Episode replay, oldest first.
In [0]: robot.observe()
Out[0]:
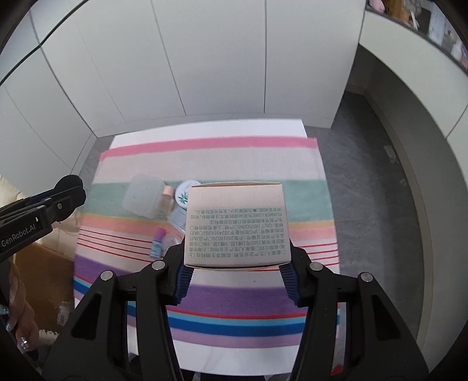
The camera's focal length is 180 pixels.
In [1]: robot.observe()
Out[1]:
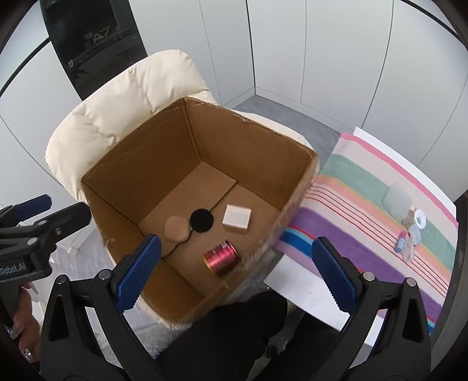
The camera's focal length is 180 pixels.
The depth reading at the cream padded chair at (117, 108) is 14.9 inches.
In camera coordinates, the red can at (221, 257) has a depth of 12.5 inches.
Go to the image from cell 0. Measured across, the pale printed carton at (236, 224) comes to 1.9 inches.
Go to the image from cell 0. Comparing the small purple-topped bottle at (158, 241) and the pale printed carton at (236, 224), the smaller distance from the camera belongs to the pale printed carton.
